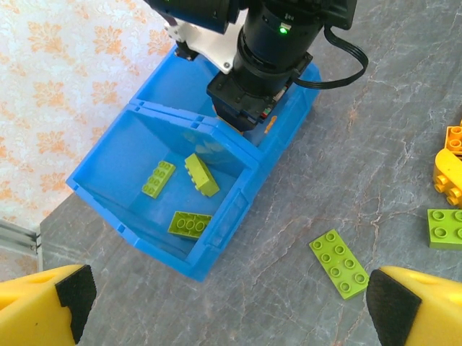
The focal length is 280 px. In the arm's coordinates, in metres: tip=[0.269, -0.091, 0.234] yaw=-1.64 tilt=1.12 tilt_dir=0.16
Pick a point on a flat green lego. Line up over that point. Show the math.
Flat green lego: pixel (339, 263)
Where the gripper would land: (338, 338)
Offset right in the picture ≈ 0.017 m
Offset up in the picture ≈ 0.064 m
Picture right, in the arm's axes = (cos(yaw), sin(yaw)) = (cos(-1.64), sin(-1.64)) = (-0.069, -0.998)
Picture up, in the arm's axes = (-sin(yaw), cos(yaw)) = (0.998, -0.069)
Move = offset right × picture right + offset up × picture up = 0.017 × (-0.069, -0.998) + 0.064 × (0.998, -0.069) = (0.063, -0.021) m
New position = tip + move = (0.269, -0.091) + (0.063, -0.021) = (0.332, -0.112) m
Distance to move = √(0.063² + (-0.021)²) = 0.066 m
Lined up before the move (within 0.02 m)? 0.066 ≥ 0.02, so no
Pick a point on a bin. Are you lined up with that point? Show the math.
Bin: pixel (238, 209)
Where the gripper would land: (338, 338)
Offset right in the picture ≈ -0.080 m
Offset up in the picture ≈ 0.135 m
Picture right, in the arm's axes = (cos(yaw), sin(yaw)) = (cos(-1.64), sin(-1.64)) = (-0.069, -0.998)
Picture up, in the arm's axes = (-sin(yaw), cos(yaw)) = (0.998, -0.069)
Move = offset right × picture right + offset up × picture up = -0.080 × (-0.069, -0.998) + 0.135 × (0.998, -0.069) = (0.140, 0.071) m
New position = tip + move = (0.269, -0.091) + (0.140, 0.071) = (0.409, -0.020) m
Distance to move = √(0.140² + 0.071²) = 0.157 m
Lined up (within 0.02 m)? 0.157 ≥ 0.02, so no
